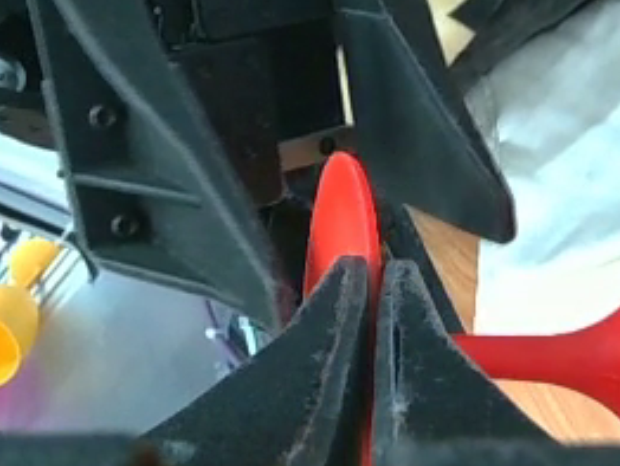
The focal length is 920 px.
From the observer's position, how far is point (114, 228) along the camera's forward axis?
24.6 centimetres

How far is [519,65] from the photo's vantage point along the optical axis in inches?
20.44

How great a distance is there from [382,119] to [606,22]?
29.2cm

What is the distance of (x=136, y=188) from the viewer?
0.231 metres

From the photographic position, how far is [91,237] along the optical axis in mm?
245

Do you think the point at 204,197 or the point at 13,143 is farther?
the point at 13,143

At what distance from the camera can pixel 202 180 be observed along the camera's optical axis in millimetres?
205

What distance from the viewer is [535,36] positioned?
1.697 feet

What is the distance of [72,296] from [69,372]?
92 mm

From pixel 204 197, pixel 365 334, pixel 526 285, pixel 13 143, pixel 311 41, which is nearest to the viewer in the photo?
pixel 365 334

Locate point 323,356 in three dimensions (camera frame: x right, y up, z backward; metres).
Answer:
(0.002, -0.013, -0.101)

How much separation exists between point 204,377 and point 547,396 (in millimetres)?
321

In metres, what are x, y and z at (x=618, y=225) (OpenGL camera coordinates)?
(0.150, 0.003, -0.434)

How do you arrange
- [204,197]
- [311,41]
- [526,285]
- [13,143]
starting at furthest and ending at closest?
[13,143] → [526,285] → [311,41] → [204,197]

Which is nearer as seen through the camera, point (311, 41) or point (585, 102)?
point (311, 41)

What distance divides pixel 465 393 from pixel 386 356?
1.5cm

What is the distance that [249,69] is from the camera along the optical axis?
25.9 cm

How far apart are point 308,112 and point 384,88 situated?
0.120 feet

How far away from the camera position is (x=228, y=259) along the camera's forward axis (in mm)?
209

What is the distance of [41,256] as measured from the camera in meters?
1.044

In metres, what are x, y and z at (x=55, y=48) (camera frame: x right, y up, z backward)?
(-0.061, 0.045, -0.228)

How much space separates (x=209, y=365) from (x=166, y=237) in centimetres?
48.5

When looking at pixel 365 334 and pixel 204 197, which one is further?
pixel 204 197
